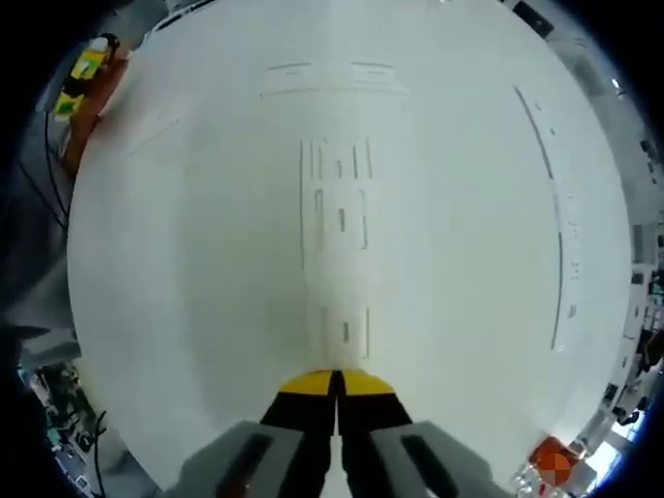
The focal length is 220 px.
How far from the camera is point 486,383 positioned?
12.0 cm

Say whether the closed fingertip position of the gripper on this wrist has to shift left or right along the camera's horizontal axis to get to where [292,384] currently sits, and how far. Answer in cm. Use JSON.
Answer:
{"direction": "left", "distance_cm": 3.0}

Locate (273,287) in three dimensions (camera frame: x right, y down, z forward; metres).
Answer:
(-0.033, 0.014, 0.115)

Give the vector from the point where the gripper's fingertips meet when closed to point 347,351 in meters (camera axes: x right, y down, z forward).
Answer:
(-0.004, -0.005, -0.011)

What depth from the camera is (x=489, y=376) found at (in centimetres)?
12.0

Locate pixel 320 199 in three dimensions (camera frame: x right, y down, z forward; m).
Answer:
(-0.008, -0.034, 0.114)

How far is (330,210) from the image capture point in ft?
0.376

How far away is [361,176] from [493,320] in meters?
0.129

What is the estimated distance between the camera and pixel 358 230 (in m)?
0.115

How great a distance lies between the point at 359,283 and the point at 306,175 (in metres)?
0.066

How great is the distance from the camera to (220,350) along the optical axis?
0.381 feet

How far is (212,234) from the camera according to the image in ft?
0.374

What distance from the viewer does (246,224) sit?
0.114m

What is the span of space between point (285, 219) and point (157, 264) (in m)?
0.099

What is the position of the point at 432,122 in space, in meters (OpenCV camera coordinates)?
(0.066, -0.094, 0.115)

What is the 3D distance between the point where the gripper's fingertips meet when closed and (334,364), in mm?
16

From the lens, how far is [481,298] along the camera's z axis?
4.63 inches

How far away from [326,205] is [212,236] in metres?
0.069

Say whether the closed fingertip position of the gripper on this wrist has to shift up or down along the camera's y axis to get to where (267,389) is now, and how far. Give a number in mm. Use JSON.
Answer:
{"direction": "down", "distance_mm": 25}

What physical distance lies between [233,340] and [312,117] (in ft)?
0.475

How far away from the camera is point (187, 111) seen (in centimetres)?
11.2

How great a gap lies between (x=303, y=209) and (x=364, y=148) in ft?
0.166
